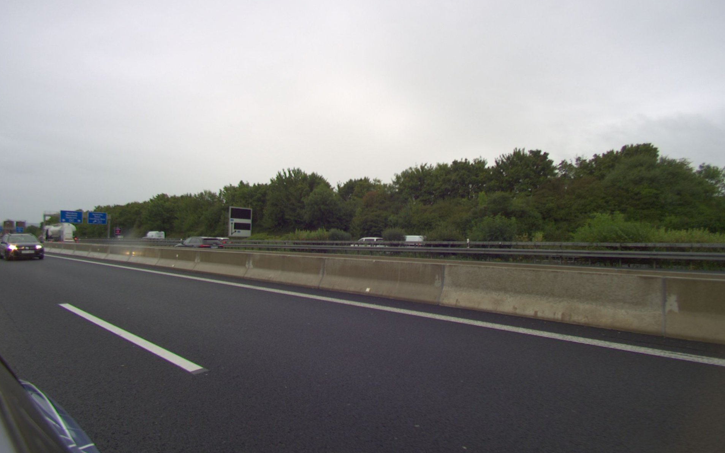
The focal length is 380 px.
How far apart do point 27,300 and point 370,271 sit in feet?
25.6

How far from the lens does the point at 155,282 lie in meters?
11.5

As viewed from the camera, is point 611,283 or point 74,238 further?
point 74,238

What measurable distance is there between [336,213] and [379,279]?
5172cm

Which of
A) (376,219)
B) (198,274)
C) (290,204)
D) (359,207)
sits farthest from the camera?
(290,204)

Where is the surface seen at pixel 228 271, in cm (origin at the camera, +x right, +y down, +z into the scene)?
(-452, 149, 1274)

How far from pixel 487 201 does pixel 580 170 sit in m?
14.3

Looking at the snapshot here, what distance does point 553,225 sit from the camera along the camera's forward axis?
4144 centimetres

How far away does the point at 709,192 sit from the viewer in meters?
40.9

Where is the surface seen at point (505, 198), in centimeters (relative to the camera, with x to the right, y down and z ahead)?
(1622, -306, 4329)

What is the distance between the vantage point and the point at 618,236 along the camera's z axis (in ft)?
62.8

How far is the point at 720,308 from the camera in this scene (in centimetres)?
506

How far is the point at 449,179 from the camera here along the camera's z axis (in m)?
54.8

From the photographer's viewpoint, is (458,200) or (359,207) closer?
(458,200)

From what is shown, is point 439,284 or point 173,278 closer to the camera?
point 439,284

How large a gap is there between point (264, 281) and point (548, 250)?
16128mm

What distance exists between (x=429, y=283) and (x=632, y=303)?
11.3 ft

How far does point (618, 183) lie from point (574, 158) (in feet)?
34.9

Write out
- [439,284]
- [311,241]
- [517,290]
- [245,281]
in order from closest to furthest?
[517,290]
[439,284]
[245,281]
[311,241]

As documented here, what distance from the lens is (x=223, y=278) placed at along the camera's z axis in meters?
12.5

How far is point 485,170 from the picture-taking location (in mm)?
56056

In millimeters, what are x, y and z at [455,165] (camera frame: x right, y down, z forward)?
(13703, -8826, 56373)

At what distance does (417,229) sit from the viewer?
51.1m
